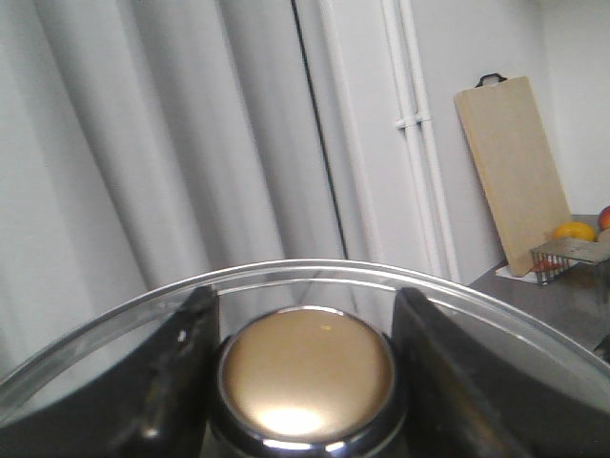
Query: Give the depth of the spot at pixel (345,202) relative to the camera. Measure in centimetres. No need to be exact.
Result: roughly 78cm
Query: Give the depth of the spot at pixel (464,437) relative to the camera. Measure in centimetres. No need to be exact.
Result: roughly 8cm
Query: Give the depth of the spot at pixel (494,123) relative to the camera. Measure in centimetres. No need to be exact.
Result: roughly 98cm
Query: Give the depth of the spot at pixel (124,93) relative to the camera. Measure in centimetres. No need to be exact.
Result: roughly 53cm
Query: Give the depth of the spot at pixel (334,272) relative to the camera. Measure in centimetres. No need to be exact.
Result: roughly 24cm
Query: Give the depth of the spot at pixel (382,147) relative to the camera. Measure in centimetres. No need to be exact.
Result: roughly 81cm
